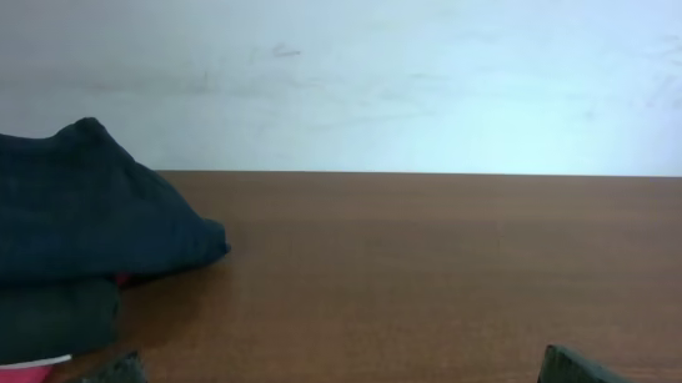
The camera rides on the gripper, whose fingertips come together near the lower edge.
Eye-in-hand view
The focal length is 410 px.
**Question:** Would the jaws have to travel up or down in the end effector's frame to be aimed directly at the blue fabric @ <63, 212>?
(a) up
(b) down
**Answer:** (b)

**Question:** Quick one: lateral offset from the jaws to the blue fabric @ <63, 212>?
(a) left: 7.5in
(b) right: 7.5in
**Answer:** (a)

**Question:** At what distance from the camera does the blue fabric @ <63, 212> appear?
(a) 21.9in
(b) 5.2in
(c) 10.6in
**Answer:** (c)

